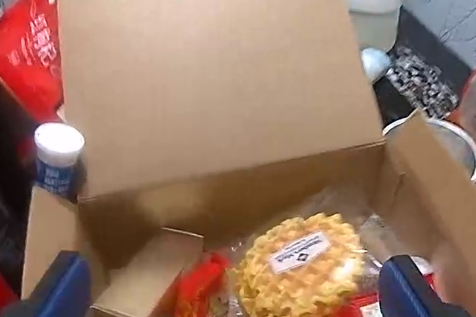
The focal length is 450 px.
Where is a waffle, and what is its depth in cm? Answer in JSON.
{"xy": [299, 270], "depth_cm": 28.2}
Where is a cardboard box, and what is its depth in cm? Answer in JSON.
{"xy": [136, 307], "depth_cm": 25.0}
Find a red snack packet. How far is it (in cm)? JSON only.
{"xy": [201, 297], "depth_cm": 26.1}
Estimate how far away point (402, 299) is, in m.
0.099
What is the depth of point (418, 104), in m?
0.508
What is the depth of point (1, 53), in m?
0.410
